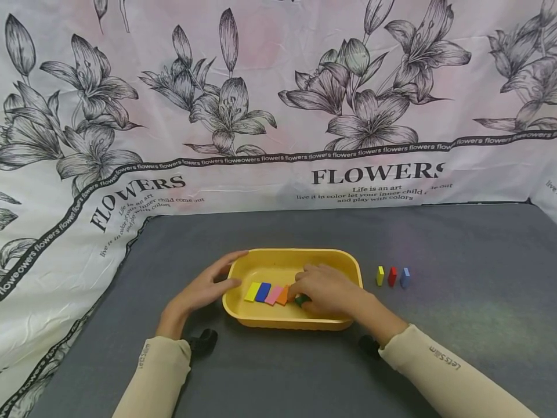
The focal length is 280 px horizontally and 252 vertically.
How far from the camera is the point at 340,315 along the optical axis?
17.20 inches

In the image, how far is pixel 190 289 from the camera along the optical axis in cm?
49.5

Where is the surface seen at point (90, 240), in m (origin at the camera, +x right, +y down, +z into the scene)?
(-0.369, 0.067, 0.552)

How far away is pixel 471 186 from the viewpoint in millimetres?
672

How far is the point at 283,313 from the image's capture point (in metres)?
0.521

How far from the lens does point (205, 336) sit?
488mm

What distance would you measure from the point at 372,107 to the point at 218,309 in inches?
20.88

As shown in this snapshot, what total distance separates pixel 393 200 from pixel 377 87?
0.308 meters

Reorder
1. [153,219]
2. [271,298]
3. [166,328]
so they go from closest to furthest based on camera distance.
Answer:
[166,328], [271,298], [153,219]

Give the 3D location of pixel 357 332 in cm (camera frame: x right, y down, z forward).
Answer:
(13.5, 23.3, 48.0)

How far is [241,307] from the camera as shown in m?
0.547

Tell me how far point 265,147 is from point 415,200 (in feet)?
1.305

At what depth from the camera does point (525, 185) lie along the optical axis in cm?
67.1

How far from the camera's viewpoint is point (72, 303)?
0.495 metres

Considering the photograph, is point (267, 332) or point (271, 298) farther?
point (271, 298)

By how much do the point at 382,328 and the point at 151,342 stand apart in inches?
13.42

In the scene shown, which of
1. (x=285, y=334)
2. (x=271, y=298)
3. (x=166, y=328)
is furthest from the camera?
(x=271, y=298)

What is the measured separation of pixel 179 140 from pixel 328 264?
0.442 m

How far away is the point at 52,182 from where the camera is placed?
49.3 cm

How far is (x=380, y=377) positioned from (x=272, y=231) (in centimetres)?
40.2

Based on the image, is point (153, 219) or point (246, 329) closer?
point (246, 329)

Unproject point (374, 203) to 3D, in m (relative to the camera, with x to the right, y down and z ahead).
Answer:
(0.243, -0.015, 0.714)

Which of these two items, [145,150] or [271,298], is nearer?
[271,298]
